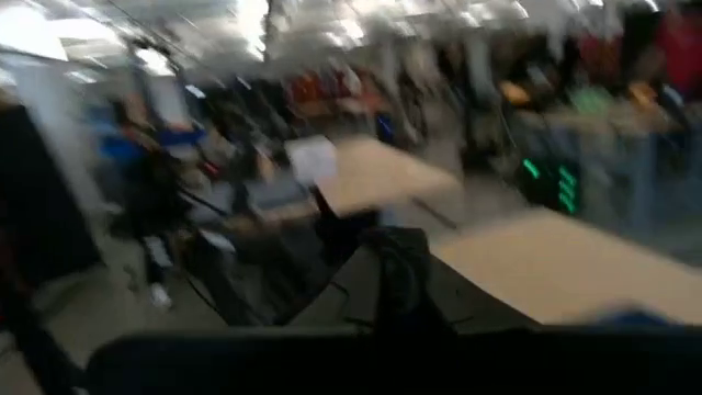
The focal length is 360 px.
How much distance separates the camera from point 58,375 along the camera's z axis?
2.077 ft

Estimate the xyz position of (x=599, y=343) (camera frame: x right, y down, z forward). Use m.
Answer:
(0.024, 0.014, 0.035)

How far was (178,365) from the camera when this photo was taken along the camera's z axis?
0.036 meters

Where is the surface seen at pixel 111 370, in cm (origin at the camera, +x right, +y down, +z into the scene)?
(-2.4, 1.7, 3.5)

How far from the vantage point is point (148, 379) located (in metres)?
0.036

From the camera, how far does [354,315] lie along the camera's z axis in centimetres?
6.0

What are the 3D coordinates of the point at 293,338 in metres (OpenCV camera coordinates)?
(-0.006, 0.014, 0.035)

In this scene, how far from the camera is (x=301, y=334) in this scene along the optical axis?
0.035 meters

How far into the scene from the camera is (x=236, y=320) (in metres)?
0.773

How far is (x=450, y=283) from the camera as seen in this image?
0.238 ft

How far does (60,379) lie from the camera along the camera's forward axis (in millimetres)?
634

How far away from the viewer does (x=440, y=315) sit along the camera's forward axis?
0.212ft
